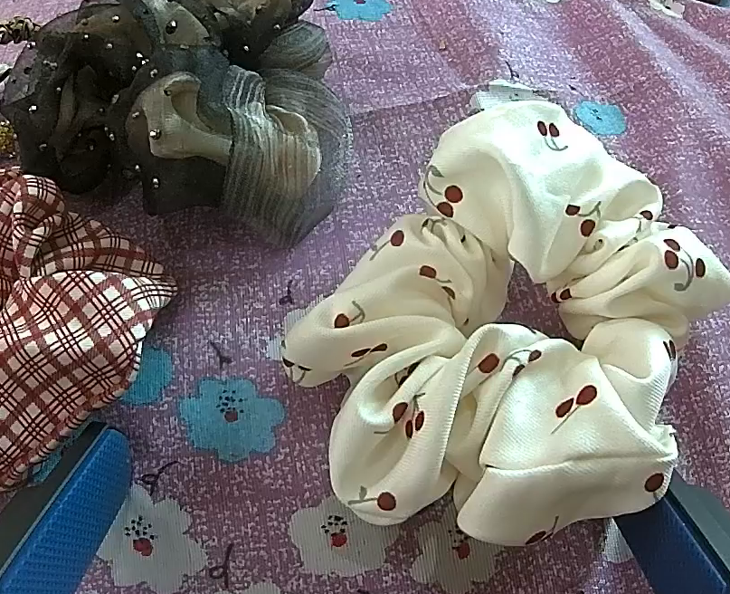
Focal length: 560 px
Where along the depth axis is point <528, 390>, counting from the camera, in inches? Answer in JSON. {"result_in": 3.4}
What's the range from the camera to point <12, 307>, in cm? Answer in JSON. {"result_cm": 9.8}
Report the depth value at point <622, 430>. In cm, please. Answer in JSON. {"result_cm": 7.9}
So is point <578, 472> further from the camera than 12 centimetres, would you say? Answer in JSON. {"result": false}
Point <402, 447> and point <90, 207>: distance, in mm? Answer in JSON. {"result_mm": 114}
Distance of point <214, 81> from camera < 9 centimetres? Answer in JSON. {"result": false}
